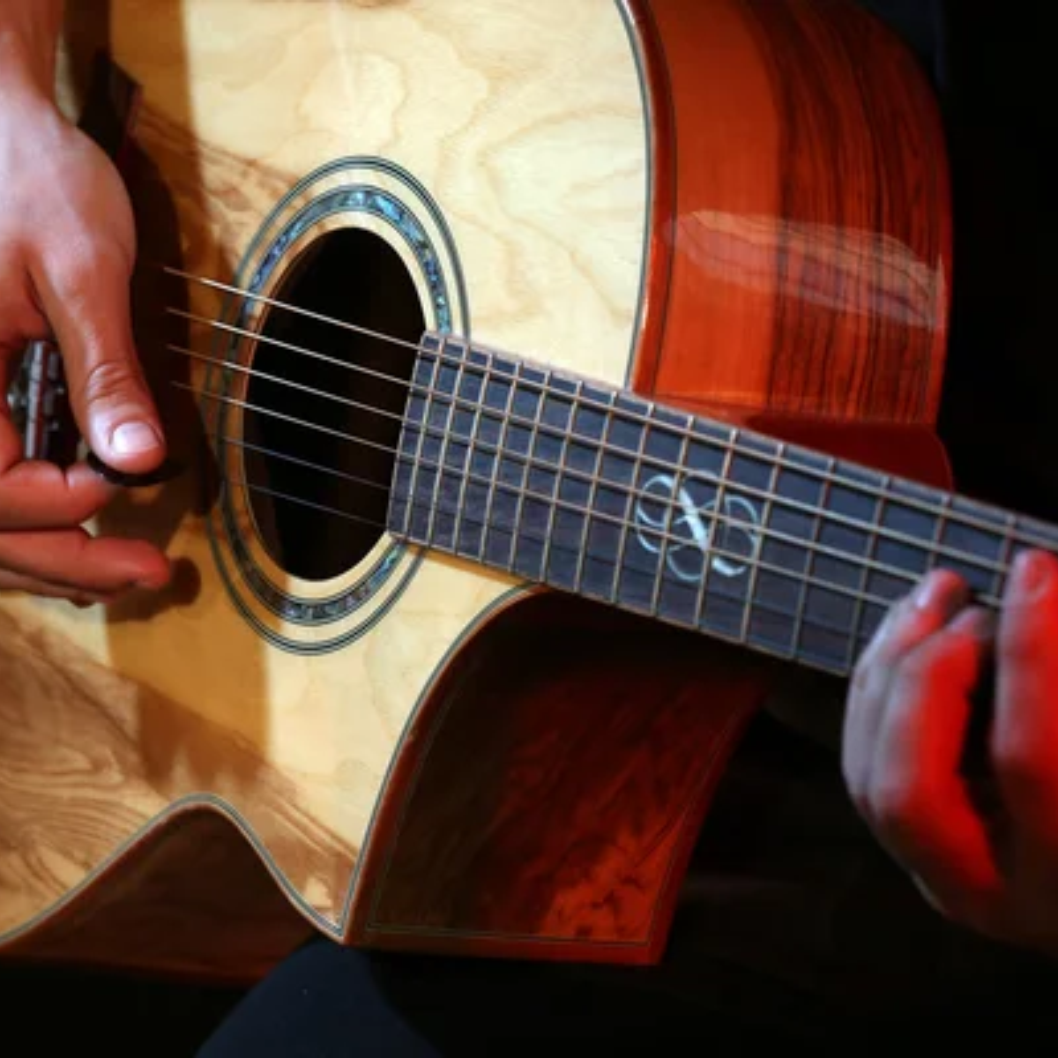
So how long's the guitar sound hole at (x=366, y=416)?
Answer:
about 9.9cm
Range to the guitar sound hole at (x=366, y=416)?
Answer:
about 62.9cm
